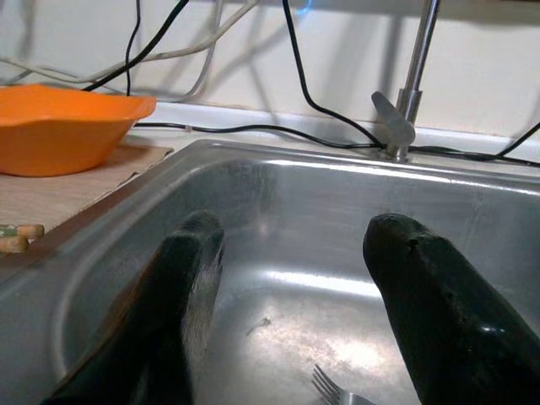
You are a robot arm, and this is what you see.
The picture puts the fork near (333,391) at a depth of 33cm.
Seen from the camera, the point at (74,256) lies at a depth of 18cm.
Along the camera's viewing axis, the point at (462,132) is 48cm out.
